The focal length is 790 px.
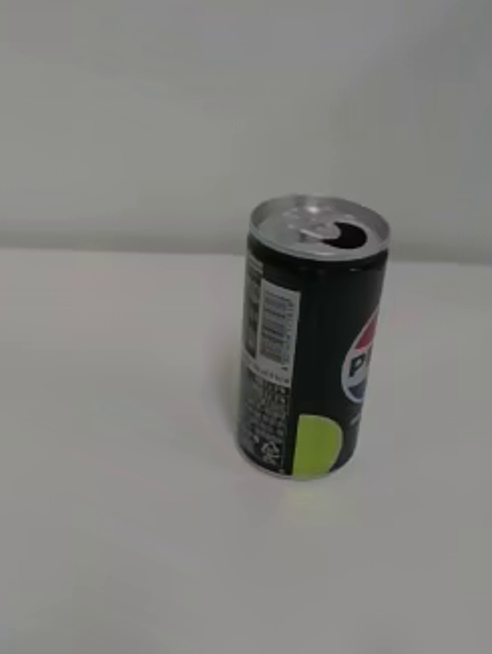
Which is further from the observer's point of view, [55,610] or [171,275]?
[171,275]

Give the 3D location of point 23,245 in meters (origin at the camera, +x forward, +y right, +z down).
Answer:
(0.512, -0.139, -0.050)

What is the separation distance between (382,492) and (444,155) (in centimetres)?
24.7

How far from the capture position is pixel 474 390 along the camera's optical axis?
0.391 metres

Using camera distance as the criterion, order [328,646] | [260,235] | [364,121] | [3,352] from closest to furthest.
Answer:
[328,646] < [260,235] < [3,352] < [364,121]

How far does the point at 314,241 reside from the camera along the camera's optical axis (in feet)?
0.926

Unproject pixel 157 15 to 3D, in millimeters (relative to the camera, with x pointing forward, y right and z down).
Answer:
(443, -47, -166)

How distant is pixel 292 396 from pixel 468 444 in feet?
0.330

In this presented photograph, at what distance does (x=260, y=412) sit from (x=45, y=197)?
24.9 centimetres

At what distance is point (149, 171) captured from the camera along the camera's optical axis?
1.599 feet

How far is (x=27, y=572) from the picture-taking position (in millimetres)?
269

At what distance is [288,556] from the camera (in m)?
0.280

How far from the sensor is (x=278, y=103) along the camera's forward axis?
466mm

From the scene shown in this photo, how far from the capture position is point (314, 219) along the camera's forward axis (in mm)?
297

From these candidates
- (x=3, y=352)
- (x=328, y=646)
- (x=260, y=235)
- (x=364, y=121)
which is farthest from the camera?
(x=364, y=121)

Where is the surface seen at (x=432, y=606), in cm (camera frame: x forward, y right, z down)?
(26.0, 6.4, 9.6)

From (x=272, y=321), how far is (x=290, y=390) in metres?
0.029

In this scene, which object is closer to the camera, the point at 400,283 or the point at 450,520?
the point at 450,520

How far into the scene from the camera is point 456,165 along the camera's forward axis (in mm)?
485

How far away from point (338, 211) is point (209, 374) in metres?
0.122

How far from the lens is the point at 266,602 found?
0.259 m

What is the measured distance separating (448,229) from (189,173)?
16.7cm

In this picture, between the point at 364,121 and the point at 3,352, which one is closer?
the point at 3,352
